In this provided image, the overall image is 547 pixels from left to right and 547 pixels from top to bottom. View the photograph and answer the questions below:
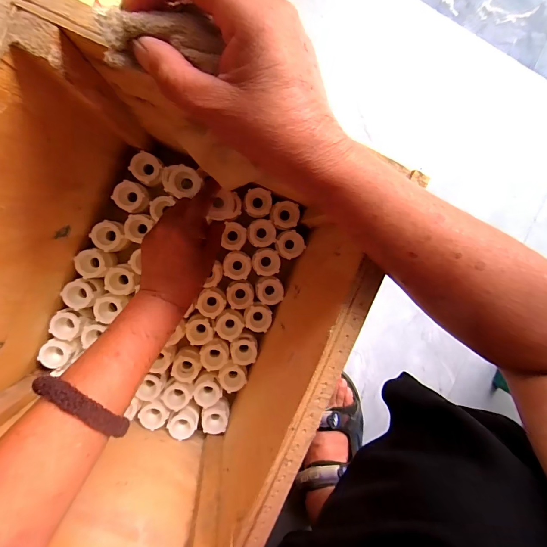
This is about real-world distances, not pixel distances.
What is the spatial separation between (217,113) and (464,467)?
23.0 centimetres

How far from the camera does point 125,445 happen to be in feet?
1.33

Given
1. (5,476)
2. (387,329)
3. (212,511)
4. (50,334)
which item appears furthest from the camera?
(387,329)

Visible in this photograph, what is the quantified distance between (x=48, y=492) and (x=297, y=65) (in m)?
0.30

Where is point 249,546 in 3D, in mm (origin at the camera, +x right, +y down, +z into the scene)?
(-19, 214, 257)

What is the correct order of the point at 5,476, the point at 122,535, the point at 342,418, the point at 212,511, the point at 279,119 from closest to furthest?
the point at 279,119 < the point at 5,476 < the point at 122,535 < the point at 212,511 < the point at 342,418

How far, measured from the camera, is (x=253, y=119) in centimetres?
17.2

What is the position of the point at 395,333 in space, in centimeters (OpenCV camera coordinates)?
(20.3, 10.0, 54.6)

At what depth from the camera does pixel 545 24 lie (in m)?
0.55

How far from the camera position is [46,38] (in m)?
0.21

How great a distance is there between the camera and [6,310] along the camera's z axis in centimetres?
32.2

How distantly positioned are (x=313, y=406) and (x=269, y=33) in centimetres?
23.8

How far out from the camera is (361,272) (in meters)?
0.25

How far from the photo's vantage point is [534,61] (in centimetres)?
55.3

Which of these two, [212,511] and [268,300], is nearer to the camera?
[212,511]

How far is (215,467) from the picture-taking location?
15.82 inches

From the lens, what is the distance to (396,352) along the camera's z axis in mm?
546

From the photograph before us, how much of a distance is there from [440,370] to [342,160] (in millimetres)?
495

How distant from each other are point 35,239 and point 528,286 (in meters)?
0.40

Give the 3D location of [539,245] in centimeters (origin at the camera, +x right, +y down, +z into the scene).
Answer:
(56.1, -5.9, 69.2)

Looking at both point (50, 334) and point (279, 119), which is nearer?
point (279, 119)

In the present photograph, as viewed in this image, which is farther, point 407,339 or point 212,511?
point 407,339

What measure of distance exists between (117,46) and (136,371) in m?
0.24
